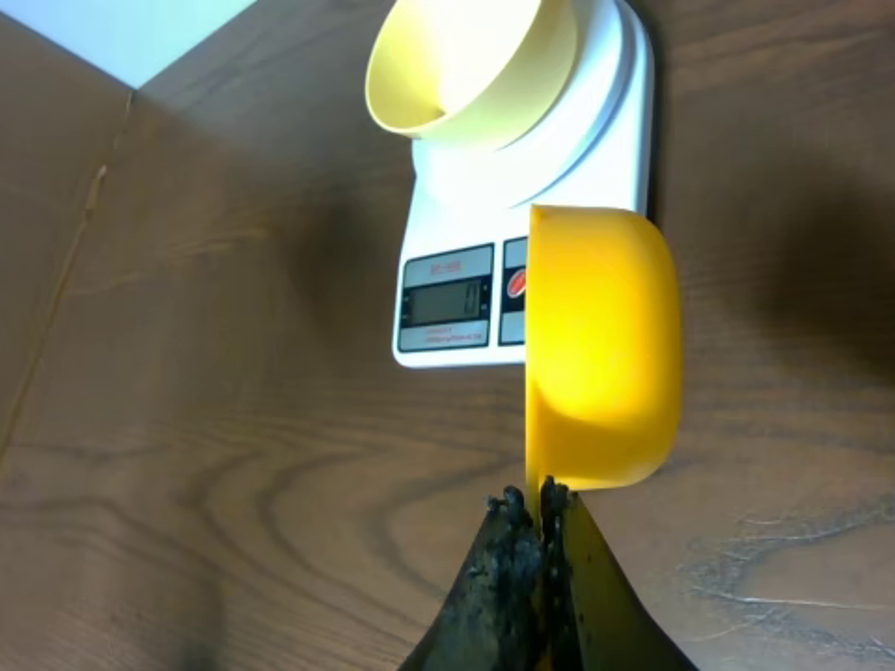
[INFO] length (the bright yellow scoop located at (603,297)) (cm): 5.5
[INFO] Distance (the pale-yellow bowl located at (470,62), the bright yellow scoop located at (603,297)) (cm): 27.3
